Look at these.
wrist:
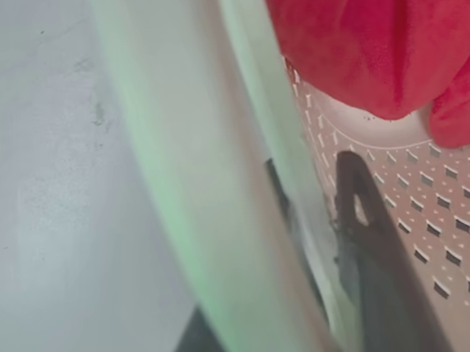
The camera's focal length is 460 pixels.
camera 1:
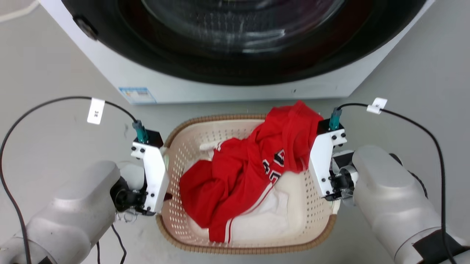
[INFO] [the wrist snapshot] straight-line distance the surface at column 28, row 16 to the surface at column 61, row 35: 1.1 inches
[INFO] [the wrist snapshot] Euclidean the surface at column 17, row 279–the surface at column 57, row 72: 8.1 inches
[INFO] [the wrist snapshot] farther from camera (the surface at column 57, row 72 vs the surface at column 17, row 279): the surface at column 17, row 279
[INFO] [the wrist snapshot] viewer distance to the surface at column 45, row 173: 16.4 inches
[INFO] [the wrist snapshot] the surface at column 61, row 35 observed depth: 14.8 inches
